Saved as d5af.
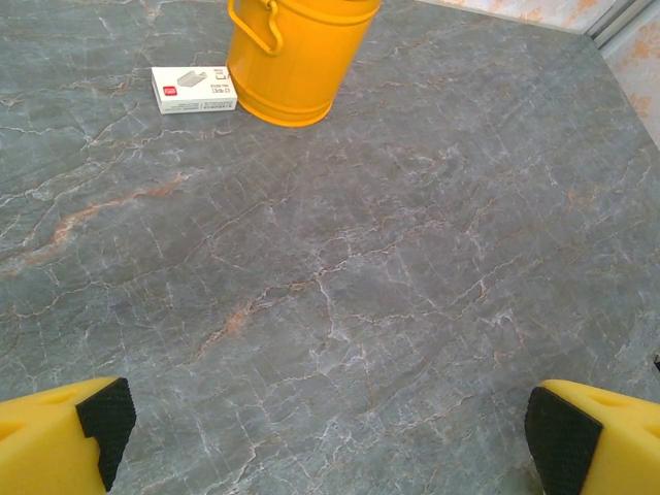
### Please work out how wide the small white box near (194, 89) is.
1.3 inches

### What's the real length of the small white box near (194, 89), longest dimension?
2.2 inches

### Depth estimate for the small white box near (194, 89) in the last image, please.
11.4 inches

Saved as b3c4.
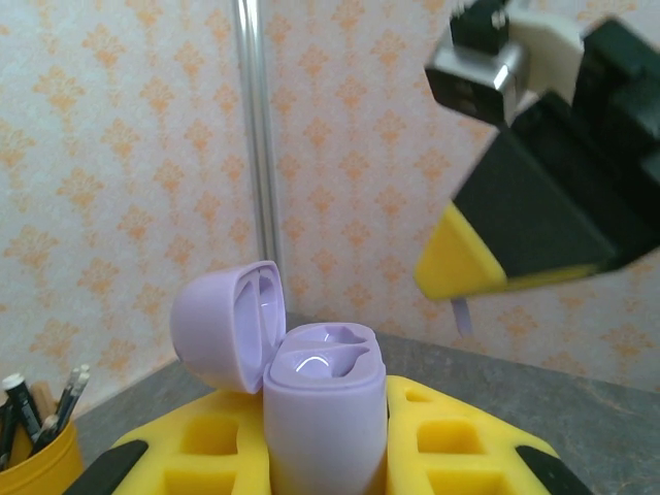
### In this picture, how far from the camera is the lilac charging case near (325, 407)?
2.2 inches

